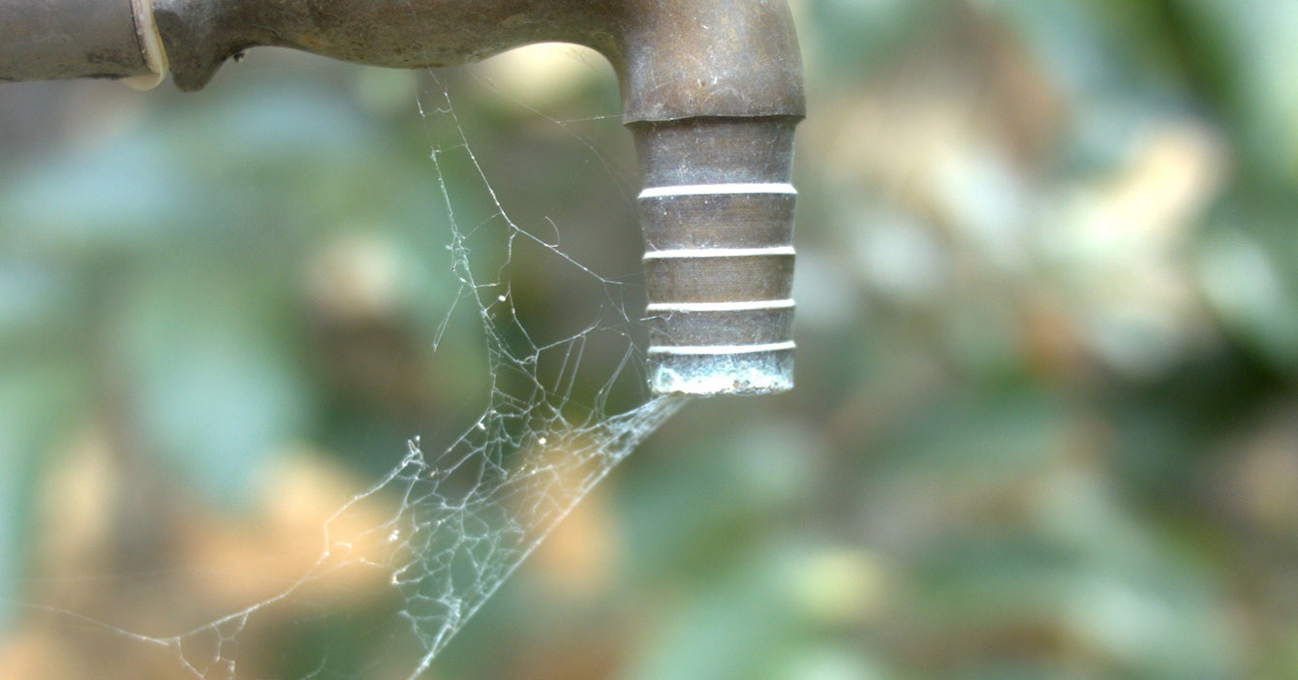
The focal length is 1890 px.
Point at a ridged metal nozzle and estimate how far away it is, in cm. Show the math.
Location: (720, 255)
Edges: (714, 117), (722, 392)
Span in the image = sqrt((722 - 714)**2 + (392 - 117)**2) = 275 px
Real span ~ 2.9 cm
Depth = focal length * real span / span in the image = 1890 * 2.9 / 275 = 19.9 cm
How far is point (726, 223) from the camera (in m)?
0.198
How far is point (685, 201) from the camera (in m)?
0.199
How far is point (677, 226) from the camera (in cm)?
20.0
